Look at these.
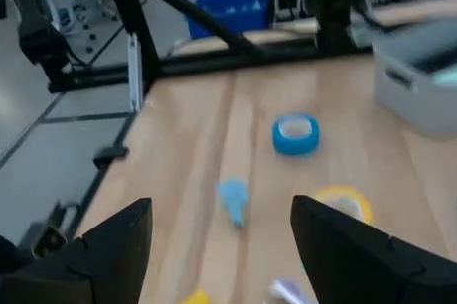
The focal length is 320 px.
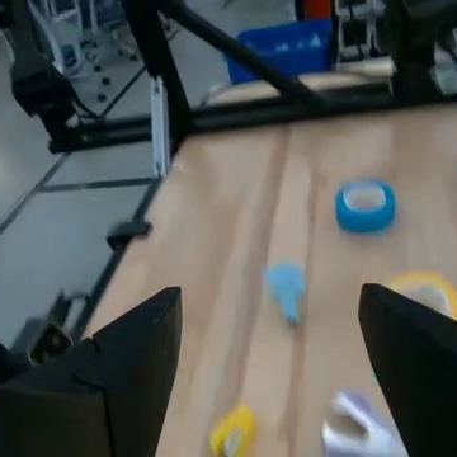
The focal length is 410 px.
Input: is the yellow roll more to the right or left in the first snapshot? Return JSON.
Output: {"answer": "right"}
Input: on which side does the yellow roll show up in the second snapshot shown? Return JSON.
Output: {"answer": "right"}
